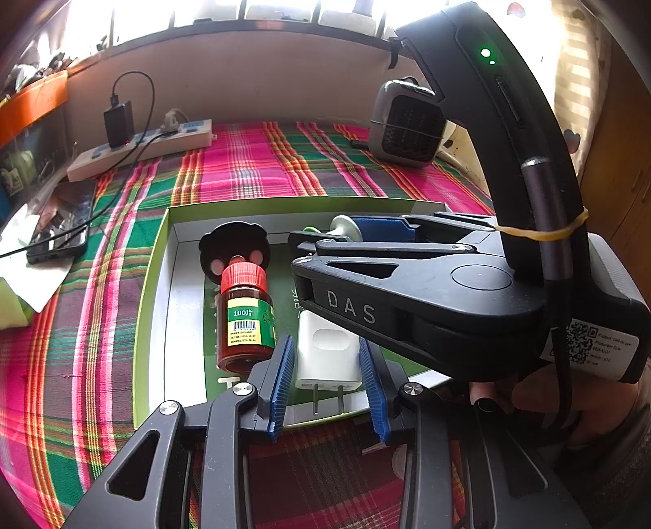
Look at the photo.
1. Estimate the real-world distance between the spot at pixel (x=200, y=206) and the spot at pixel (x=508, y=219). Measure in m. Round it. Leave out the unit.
0.18
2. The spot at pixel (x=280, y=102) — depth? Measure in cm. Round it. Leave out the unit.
40
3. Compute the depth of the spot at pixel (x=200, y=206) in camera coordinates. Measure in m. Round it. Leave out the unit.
0.16
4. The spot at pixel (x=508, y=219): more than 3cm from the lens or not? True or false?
True.
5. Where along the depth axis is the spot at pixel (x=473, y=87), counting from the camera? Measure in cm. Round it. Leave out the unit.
4
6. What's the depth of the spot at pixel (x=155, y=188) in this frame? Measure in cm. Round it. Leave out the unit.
22
